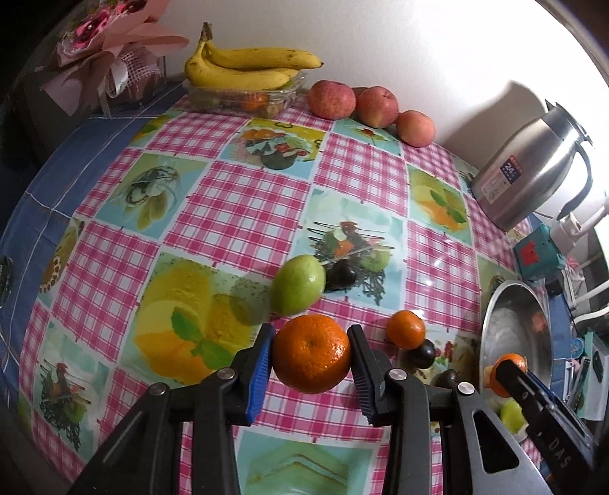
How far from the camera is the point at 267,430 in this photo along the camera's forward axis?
0.152m

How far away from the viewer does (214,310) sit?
0.185 meters

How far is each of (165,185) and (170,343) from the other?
0.178m

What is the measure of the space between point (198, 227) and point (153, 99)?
0.375m

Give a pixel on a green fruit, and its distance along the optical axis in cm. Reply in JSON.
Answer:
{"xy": [298, 285], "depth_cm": 17.3}

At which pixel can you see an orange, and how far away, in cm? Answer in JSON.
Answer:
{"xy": [311, 354], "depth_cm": 9.4}

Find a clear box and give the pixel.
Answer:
[243, 99]

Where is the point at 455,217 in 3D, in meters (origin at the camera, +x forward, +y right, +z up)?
(0.291, 0.218, 0.074)

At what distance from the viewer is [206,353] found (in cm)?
16.9

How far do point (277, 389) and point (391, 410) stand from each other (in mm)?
131

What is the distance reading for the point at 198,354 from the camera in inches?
6.57

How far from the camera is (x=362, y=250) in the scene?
0.777 ft

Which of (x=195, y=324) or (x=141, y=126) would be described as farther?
(x=141, y=126)

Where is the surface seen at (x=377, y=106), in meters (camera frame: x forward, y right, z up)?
(0.308, 0.113, 0.267)

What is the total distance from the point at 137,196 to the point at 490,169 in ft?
1.763

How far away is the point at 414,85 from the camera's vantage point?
0.295 meters

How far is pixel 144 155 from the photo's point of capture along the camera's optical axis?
236 millimetres

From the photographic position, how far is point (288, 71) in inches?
10.84

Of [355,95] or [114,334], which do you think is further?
[355,95]

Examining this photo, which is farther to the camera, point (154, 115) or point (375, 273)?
point (154, 115)

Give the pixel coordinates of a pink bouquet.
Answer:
(102, 50)
